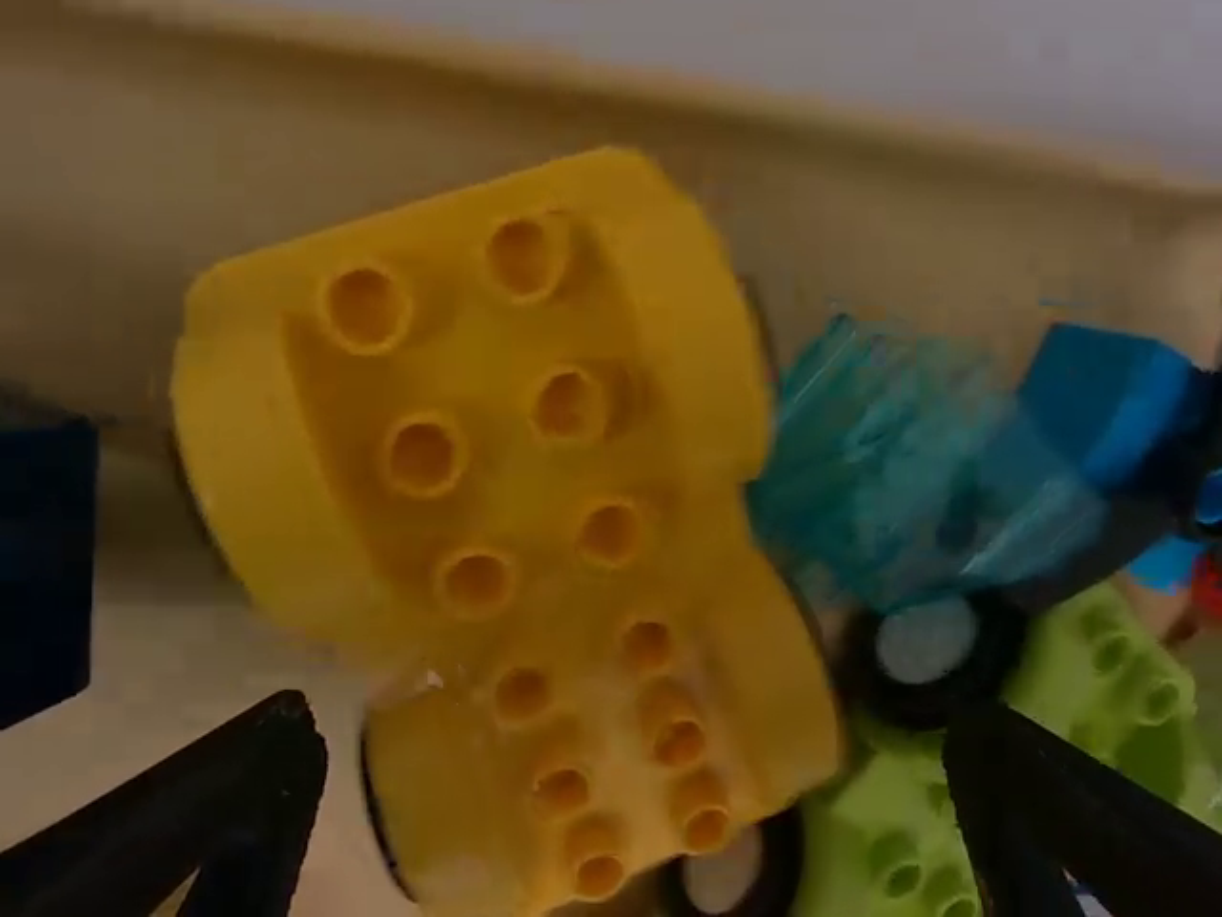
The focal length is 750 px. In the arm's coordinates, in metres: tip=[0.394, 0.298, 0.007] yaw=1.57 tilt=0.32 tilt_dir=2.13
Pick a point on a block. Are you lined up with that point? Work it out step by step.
Block: pixel (472, 415)
Spot straight below the gripper: (627, 727)
Gap right in the image ≈ -0.017 m
Gap up in the image ≈ 0.043 m
Image right, in the arm's axes = (cos(yaw), sin(yaw)) = (cos(1.57), sin(1.57)) = (0.001, 1.000)
Image up, in the arm's axes = (-sin(yaw), cos(yaw)) = (-1.000, 0.001)
Move = gap right × image right + gap up × image up = -0.017 × (0.001, 1.000) + 0.043 × (-1.000, 0.001) = (-0.043, -0.017) m
Goal = tip + move = (0.394, 0.298) + (-0.043, -0.017) = (0.351, 0.281) m
Length of the move = √((-0.043)² + (-0.017)²) = 0.046 m
Lined up (within 0.02 m)? 0.046 ≥ 0.02, so no
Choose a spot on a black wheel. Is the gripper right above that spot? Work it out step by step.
Black wheel: pixel (936, 658)
Spot straight below the gripper: (627, 727)
Gap right in the image ≈ 0.049 m
Gap up in the image ≈ 0.001 m
Image right, in the arm's axes = (cos(yaw), sin(yaw)) = (cos(1.57), sin(1.57)) = (0.001, 1.000)
Image up, in the arm's axes = (-sin(yaw), cos(yaw)) = (-1.000, 0.001)
Move = gap right × image right + gap up × image up = 0.049 × (0.001, 1.000) + 0.001 × (-1.000, 0.001) = (-0.001, 0.049) m
Goal = tip + move = (0.394, 0.298) + (-0.001, 0.049) = (0.393, 0.347) m
Length of the move = √((-0.001)² + 0.049²) = 0.049 m
Lined up (within 0.02 m)? 0.049 ≥ 0.02, so no
